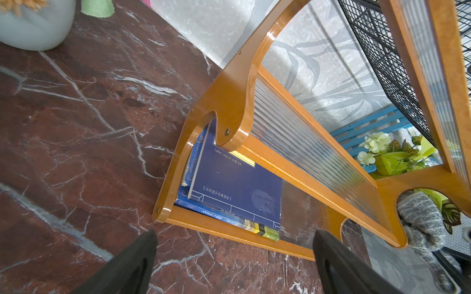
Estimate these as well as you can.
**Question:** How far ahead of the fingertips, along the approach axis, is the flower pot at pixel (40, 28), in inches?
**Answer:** 5.7

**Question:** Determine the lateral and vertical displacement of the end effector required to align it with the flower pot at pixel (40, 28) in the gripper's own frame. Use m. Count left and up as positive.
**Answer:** (0.205, 0.114)

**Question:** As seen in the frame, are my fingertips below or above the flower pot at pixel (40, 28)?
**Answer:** below

